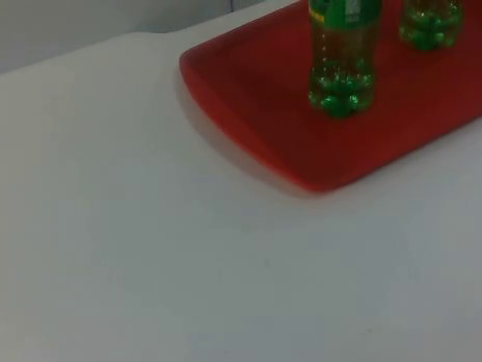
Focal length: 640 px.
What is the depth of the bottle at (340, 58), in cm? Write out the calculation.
Physical span ≈ 5.3 cm
Edges: (313, 58), (373, 58)
Span in pixels = 373 - 313 = 60 px
Distance = focal length × physical span / span in pixels = 640 × 5.3 / 60 = 56.5 cm
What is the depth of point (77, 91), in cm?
68.6
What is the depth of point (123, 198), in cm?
57.3
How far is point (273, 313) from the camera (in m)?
0.48
